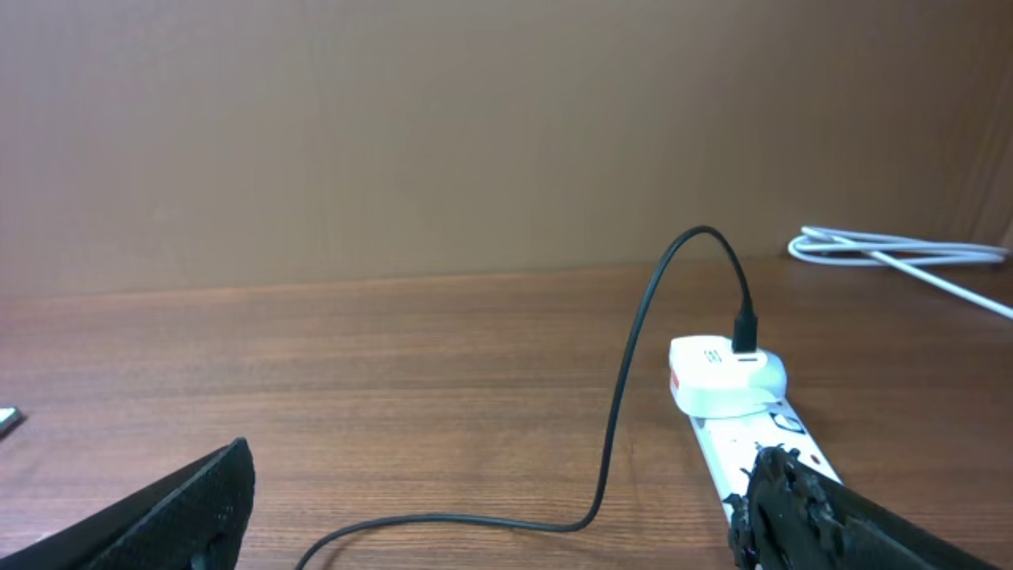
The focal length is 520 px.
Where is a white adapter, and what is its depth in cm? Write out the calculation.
Position in the image: (730, 387)
Opposite edges: (697, 437), (783, 397)
Size in pixels = sqrt((783 - 697)**2 + (437 - 397)**2) = 95 px
Physical size ~ 6.0 cm
Depth = focal length * physical size / size in pixels = 520 * 6.0 / 95 = 32.8 cm
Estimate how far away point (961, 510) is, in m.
0.283
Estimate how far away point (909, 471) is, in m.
0.309
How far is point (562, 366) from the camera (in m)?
0.441
